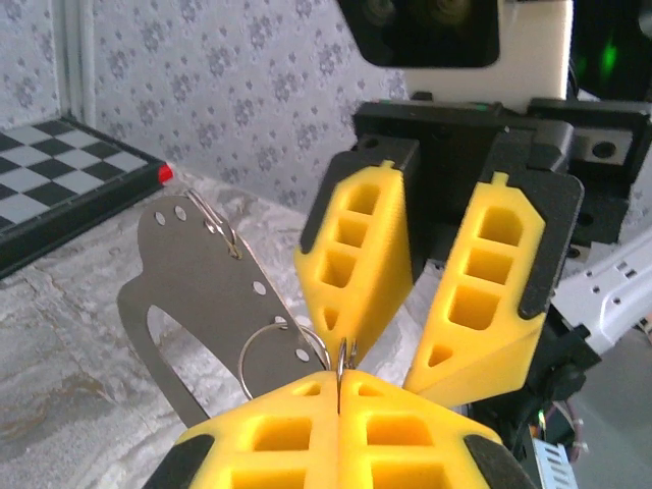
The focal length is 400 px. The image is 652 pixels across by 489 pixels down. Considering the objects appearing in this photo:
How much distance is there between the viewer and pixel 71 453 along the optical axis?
297 millimetres

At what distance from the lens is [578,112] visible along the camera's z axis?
0.12 metres

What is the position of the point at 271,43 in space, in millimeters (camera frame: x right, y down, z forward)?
(-92, -313, 617)

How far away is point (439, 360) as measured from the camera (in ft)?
0.33

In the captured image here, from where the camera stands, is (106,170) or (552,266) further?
(106,170)

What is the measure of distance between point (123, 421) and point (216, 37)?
562 millimetres

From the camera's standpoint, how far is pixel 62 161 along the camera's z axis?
507 millimetres

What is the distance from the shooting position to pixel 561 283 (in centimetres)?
38.6

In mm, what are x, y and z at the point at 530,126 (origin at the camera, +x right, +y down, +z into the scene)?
(58, -34, 115)

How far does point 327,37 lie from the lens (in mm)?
595

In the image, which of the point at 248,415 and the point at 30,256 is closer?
the point at 248,415

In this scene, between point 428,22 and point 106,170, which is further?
point 106,170

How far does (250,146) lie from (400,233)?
2.068 ft

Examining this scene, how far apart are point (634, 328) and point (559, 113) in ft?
2.52

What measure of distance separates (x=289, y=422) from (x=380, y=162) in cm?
8.3

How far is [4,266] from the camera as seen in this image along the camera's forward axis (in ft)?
1.29

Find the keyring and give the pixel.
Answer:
[280,325]

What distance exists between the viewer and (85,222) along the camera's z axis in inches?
18.68
